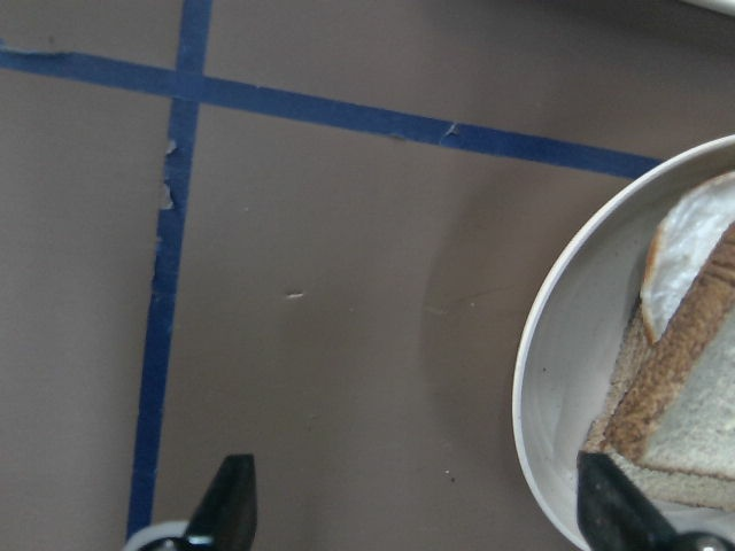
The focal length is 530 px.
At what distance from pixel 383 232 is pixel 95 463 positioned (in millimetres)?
155

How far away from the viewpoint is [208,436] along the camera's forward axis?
22.7cm

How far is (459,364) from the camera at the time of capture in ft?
0.764

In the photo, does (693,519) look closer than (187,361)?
No

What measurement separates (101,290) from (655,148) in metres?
0.231

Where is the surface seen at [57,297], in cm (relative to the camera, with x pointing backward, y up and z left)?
(-20.7, -0.8, 12.2)

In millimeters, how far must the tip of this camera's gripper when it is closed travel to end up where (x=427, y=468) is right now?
89

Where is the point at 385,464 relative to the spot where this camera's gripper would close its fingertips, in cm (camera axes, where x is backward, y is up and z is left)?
(-8.0, -2.7, 0.6)

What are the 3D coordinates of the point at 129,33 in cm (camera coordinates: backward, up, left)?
(-18.9, 8.7, 8.6)

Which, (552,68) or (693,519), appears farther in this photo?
(693,519)

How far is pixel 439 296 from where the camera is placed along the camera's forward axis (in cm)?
22.5

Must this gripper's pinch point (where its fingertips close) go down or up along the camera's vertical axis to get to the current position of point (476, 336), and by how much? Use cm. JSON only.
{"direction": "up", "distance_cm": 3.2}

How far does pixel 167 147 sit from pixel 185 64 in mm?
31

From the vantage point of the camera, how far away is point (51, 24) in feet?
0.609

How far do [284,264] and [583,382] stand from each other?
0.460 ft

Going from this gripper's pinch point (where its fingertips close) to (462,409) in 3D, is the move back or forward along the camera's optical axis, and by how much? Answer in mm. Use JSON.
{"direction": "forward", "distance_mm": 78}

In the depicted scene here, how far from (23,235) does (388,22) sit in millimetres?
159

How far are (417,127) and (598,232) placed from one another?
0.268 feet

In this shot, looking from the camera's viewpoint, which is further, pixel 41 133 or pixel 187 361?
pixel 187 361

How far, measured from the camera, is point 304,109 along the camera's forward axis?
0.201m

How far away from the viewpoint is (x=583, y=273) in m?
0.227

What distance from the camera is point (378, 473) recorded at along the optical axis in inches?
9.48

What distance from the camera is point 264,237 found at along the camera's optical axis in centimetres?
21.1

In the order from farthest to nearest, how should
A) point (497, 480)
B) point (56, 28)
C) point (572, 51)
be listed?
point (497, 480)
point (572, 51)
point (56, 28)

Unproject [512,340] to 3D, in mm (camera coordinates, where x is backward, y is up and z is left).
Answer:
(-234, -27, -62)

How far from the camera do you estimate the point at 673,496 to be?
0.240 meters

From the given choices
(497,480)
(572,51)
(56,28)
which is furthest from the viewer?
(497,480)
